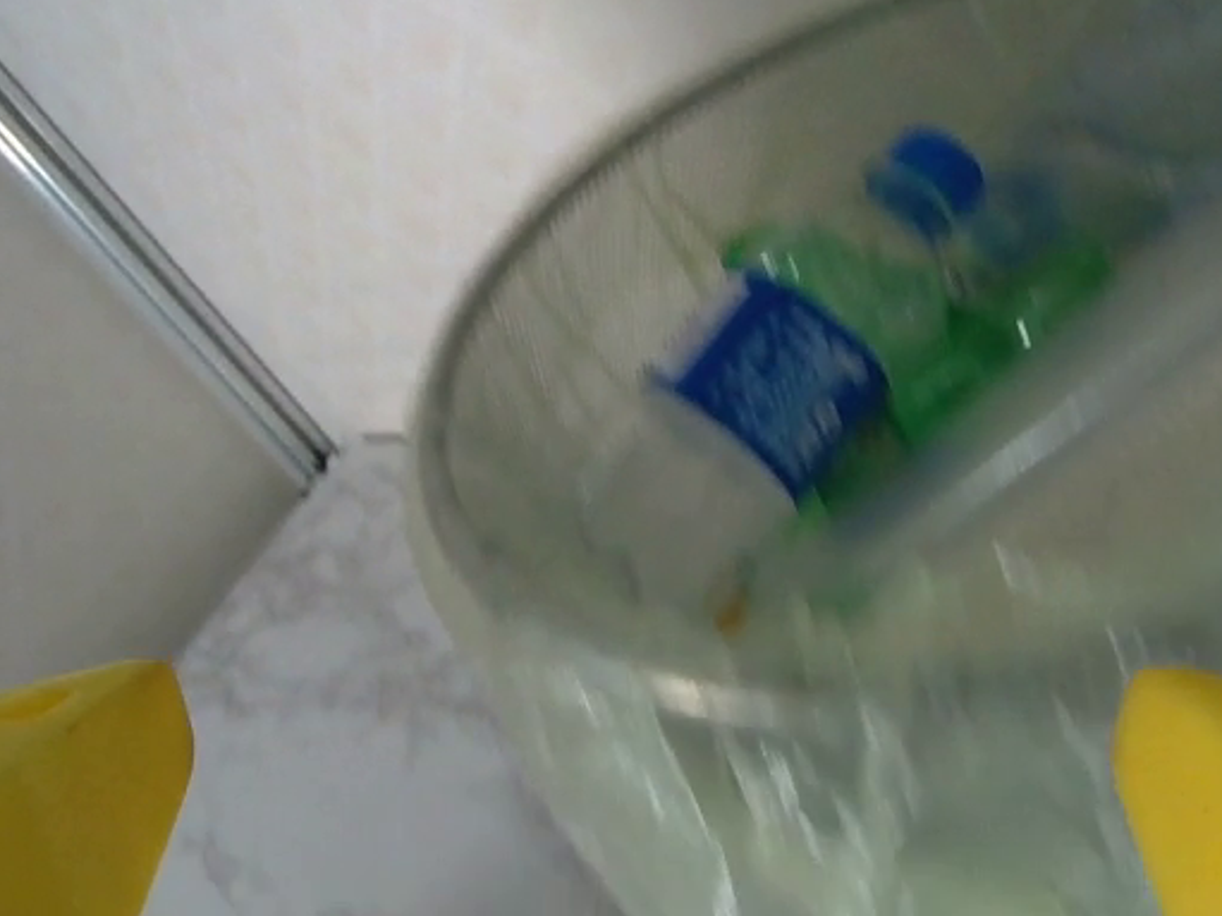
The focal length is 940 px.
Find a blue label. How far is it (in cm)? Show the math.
Pixel: (776, 369)
Opposite edges: (714, 323), (847, 435)
Size in pixels = √((847 − 714)² + (435 − 323)²) = 174 px
True size ≈ 4.4 cm
Depth = focal length × true size ÷ size in pixels = 940 × 4.4 ÷ 174 = 23.8 cm
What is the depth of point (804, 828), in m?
0.135
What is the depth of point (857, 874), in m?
0.133
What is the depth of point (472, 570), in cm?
17.8
